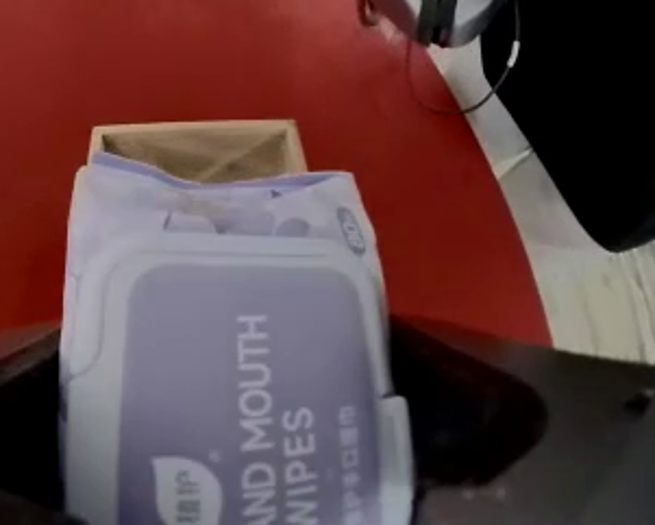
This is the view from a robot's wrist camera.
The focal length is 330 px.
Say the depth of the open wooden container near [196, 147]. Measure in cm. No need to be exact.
17 cm
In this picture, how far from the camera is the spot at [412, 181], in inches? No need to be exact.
12 in
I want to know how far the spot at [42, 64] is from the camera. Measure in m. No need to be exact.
0.20 m
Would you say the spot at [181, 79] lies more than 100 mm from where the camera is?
Yes
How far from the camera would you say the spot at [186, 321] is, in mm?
86 mm
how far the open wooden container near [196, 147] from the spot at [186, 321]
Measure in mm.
122 mm
